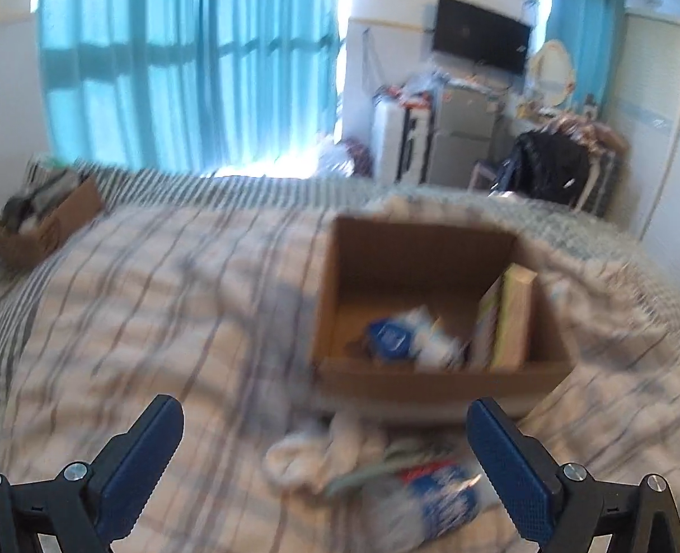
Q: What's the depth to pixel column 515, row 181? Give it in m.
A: 1.37m.
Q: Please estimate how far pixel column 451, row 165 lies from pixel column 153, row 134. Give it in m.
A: 1.67m.
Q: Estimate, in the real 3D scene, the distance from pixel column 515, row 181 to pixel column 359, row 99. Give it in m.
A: 1.25m.
